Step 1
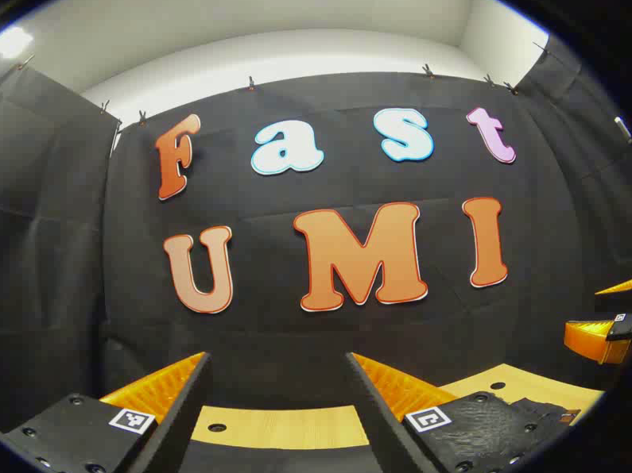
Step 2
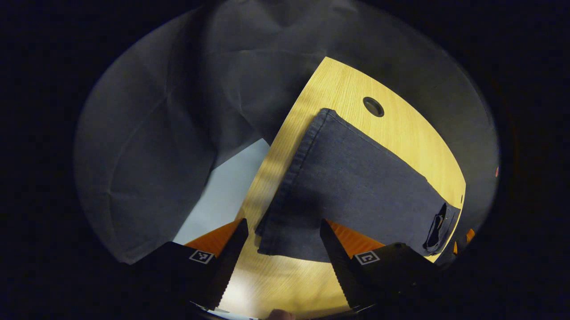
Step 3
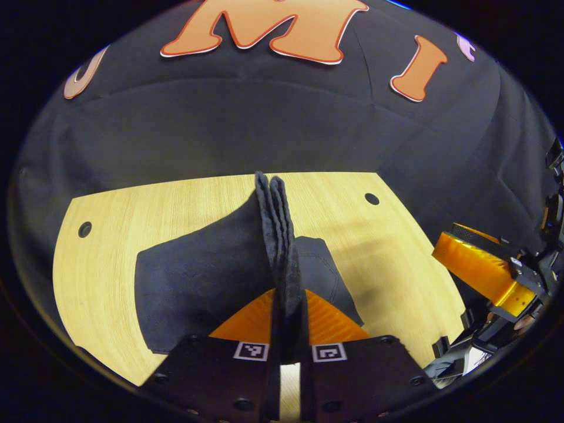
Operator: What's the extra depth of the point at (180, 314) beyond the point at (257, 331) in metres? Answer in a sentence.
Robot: The additional distance from the camera to the point at (180, 314), beyond the point at (257, 331), is 0.133 m.
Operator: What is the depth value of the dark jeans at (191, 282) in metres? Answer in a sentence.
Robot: The camera is separated from the dark jeans at (191, 282) by 0.261 m.
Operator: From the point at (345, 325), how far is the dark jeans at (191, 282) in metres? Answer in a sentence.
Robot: Measured point to point, the point at (345, 325) and the dark jeans at (191, 282) are 0.260 m apart.
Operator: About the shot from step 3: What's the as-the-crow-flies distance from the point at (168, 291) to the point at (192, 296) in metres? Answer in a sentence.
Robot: The distance separating the point at (168, 291) and the point at (192, 296) is roughly 0.044 m.
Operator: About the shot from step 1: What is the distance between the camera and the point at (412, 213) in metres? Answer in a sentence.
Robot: The z-distance from the camera to the point at (412, 213) is 0.682 m.
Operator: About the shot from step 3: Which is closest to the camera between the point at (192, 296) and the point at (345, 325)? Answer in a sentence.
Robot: From the camera's viewpoint, the closer of the point at (192, 296) and the point at (345, 325) is the point at (345, 325).
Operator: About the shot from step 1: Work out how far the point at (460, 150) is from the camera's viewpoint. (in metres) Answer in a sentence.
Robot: The z-distance from the camera to the point at (460, 150) is 0.647 m.
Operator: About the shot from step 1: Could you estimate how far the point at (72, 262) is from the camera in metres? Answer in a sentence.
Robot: The point at (72, 262) sits 0.622 m from the camera.
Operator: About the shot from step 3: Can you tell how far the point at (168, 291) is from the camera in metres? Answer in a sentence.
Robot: The estimated depth of the point at (168, 291) from the camera is 0.239 m.
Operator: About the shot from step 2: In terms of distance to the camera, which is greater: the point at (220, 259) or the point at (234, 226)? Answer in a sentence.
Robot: Of the point at (220, 259) and the point at (234, 226), the one farther from the camera is the point at (234, 226).
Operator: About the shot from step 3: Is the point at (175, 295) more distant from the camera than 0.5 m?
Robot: No.
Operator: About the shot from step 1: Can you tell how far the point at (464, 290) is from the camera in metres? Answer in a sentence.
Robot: The point at (464, 290) has a depth from the camera of 0.624 m.
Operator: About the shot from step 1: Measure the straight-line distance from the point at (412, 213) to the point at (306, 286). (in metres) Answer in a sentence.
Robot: In the real scene, the point at (412, 213) and the point at (306, 286) are separated by 0.379 m, point to point.
